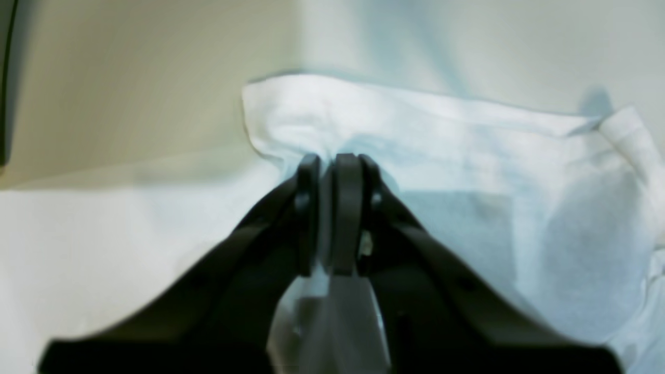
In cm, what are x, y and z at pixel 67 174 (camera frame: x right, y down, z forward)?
(-12.7, -0.7, 13.1)

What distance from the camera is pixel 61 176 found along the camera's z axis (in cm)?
13.0

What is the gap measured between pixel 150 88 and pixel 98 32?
0.109 ft

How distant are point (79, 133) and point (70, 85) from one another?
0.072 ft

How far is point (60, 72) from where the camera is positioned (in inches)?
5.05

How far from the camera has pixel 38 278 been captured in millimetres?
127

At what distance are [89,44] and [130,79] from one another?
23 millimetres

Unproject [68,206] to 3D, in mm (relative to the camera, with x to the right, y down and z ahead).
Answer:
(-126, 8, 130)

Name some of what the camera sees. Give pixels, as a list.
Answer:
- t-shirt (467, 155)

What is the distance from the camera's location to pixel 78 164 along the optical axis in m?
0.131

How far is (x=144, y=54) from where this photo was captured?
0.134 m

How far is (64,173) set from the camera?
13.0cm

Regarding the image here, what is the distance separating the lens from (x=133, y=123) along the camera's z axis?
13.5cm

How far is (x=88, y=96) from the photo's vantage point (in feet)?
0.430

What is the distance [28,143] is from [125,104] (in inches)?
1.81
